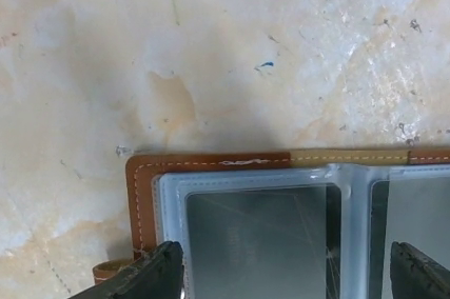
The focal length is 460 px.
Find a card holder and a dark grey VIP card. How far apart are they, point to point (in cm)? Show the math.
Card holder: pixel (298, 168), depth ≈ 16.1 cm
Dark grey VIP card: pixel (263, 232), depth ≈ 16.1 cm
Gap across the image ≈ 2.5 cm
Depth gap = 16.1 - 16.1 = 0.0 cm
Distance = sqrt(gap across the image^2 + depth gap^2) = sqrt(2.5^2 + 0.0^2) = 2.5 cm
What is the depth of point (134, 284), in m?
0.105
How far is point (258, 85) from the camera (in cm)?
15.9
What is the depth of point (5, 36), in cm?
14.4
